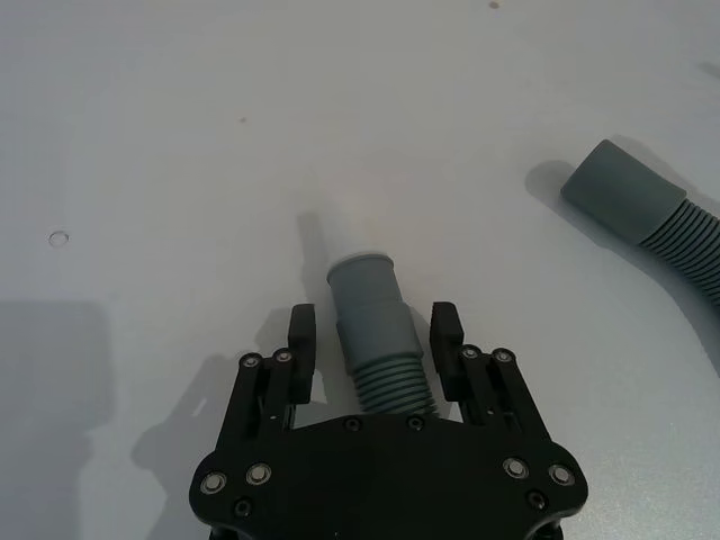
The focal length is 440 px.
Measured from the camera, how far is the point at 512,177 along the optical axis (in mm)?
200

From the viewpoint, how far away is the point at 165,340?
0.502 ft

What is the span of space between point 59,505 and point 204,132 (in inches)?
5.52

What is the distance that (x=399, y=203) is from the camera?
0.606 feet

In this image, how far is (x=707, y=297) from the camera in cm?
19.5

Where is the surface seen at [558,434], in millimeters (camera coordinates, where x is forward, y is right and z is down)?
(162, 74, 60)

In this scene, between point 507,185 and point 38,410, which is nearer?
point 38,410

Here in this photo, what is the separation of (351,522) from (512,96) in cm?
20.6

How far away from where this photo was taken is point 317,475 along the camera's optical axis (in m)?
0.098

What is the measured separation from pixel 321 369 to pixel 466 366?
54mm

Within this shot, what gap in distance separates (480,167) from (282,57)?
0.103 metres

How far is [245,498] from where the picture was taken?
95 mm

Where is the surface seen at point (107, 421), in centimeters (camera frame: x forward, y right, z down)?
(14.3, -8.2, 4.9)

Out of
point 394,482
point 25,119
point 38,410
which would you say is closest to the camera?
point 394,482

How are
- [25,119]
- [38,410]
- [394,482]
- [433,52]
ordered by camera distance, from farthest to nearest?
[433,52] > [25,119] > [38,410] > [394,482]

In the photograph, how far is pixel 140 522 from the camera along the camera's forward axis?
137 millimetres

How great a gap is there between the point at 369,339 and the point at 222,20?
0.545 ft

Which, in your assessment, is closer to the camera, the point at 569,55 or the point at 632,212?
the point at 632,212

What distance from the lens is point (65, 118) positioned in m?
0.177

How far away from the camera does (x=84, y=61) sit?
188mm

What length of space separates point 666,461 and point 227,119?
21.9cm

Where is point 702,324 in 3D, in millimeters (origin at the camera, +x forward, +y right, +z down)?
(190, 149, 23)
